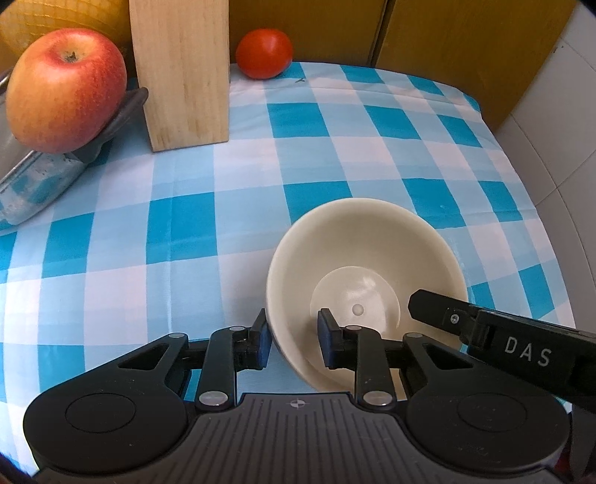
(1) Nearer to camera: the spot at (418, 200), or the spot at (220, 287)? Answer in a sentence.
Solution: Of the spot at (418, 200) and the spot at (220, 287), the lower depth value goes to the spot at (220, 287).
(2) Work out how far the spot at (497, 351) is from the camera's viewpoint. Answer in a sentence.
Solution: The camera's distance to the spot at (497, 351) comes out to 76 mm.
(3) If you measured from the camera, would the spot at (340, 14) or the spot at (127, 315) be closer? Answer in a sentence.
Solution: Out of the spot at (340, 14) and the spot at (127, 315), closest to the camera is the spot at (127, 315).
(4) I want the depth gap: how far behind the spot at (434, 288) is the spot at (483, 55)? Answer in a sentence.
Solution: The depth gap between the spot at (434, 288) and the farther spot at (483, 55) is 144 mm.
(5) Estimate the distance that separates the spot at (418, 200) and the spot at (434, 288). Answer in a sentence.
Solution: The distance from the spot at (418, 200) to the spot at (434, 288) is 112 mm.
